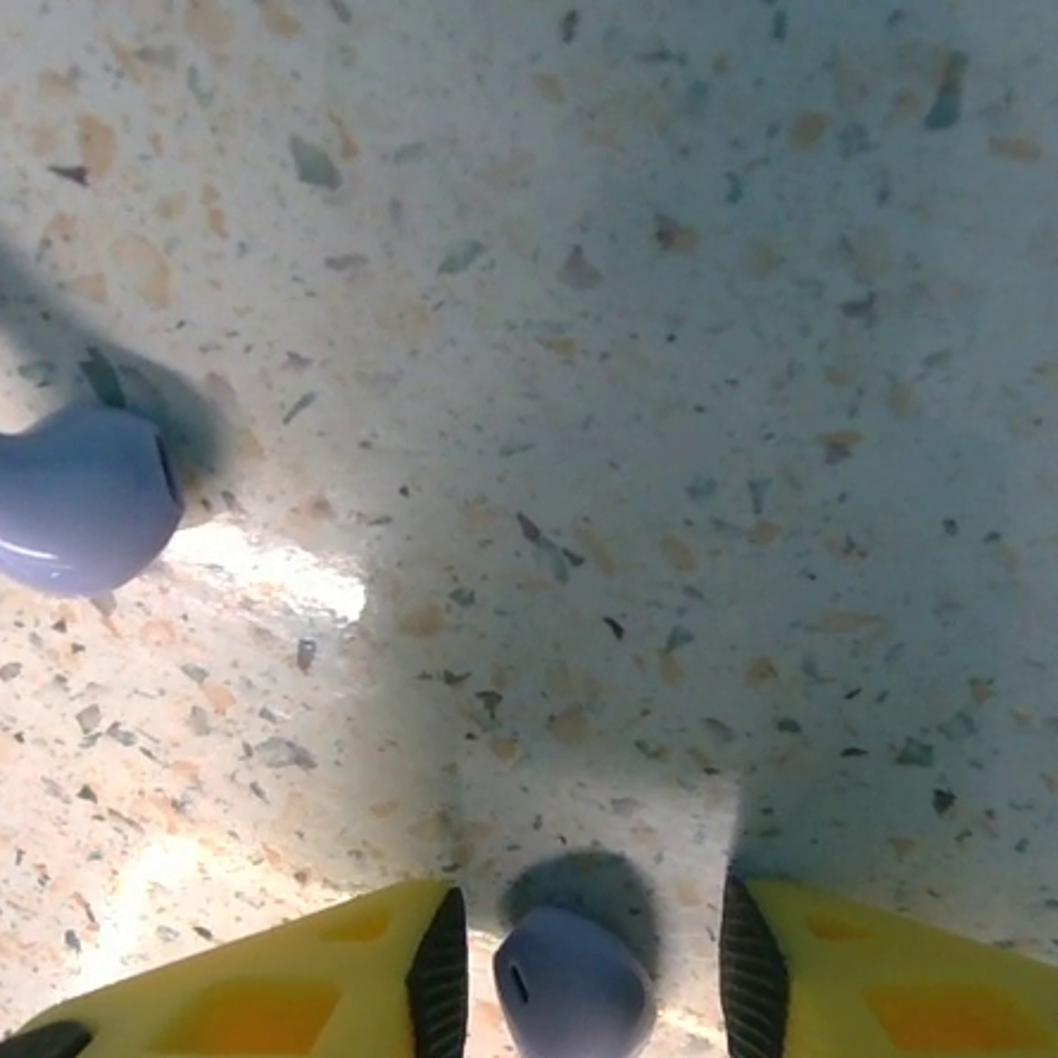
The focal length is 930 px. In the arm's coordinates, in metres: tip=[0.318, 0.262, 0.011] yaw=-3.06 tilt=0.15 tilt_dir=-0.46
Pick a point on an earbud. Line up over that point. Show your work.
Earbud: pixel (571, 987)
Going straight down, the gripper lands at: (592, 925)
Error right in the image ≈ -0.001 m
Error up in the image ≈ -0.005 m
Image right, in the arm's axes = (cos(yaw), sin(yaw)) = (cos(-3.06), sin(-3.06)) = (-0.997, -0.082)
Image up, in the arm's axes = (-sin(yaw), cos(yaw)) = (0.082, -0.997)
Move = error right · image right + error up · image up = -0.001 · (-0.997, -0.082) + (-0.005) · (0.082, -0.997) = (0.001, 0.005) m
Target = tip + move = (0.318, 0.262) + (0.001, 0.005) = (0.319, 0.267) m
Distance to move = √(0.001² + 0.005²) = 0.005 m
Lined up before the move (within 0.02 m)? 0.005 < 0.02, so yes
